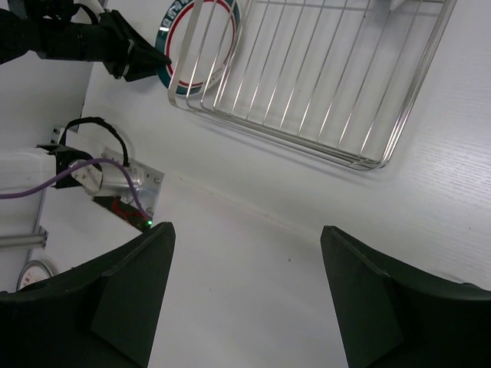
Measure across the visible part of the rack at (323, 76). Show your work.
Actual span ≈ 31.4 cm
Edges: (191, 13), (420, 89)
Span in the image = √((420 - 191)² + (89 - 13)²) = 241 px
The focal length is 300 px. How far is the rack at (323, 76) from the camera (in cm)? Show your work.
Depth = focal length × actual span / span in the image = 300 × 31.4 / 241 = 39.1 cm
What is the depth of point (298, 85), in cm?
44.4
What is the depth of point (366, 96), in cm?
39.4
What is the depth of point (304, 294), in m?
0.423
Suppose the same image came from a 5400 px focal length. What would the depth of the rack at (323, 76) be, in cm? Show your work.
Depth = focal length × actual span / span in the image = 5400 × 31.4 / 241 = 703.6 cm
